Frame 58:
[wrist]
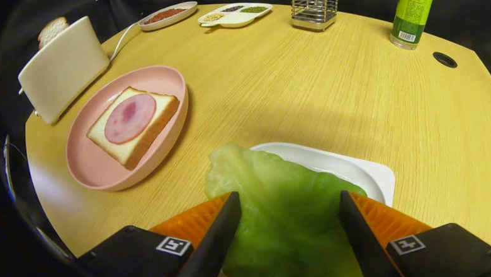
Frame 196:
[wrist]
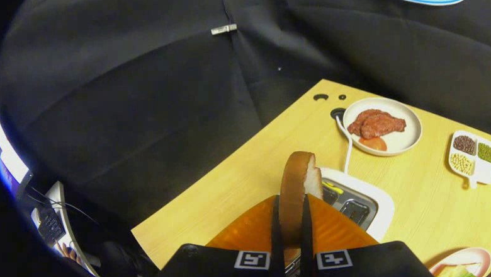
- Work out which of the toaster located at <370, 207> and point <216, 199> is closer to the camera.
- the toaster located at <370, 207>
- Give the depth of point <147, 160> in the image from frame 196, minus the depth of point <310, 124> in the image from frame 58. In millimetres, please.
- 503 millimeters
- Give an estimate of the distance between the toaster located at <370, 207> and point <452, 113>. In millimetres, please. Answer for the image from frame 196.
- 533 millimeters
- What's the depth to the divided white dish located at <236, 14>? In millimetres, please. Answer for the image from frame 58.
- 405 millimeters
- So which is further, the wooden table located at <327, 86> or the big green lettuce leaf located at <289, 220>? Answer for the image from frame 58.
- the wooden table
